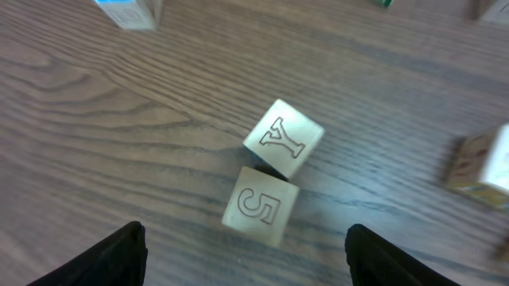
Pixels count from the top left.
To grasp the cream cube located at <264, 195>, what opening width is needed in centimetres? No need to be exact. Digits only.
3

Range to the cream cube located at <264, 195> in centimetres? No need to be exact. Digits only.
13

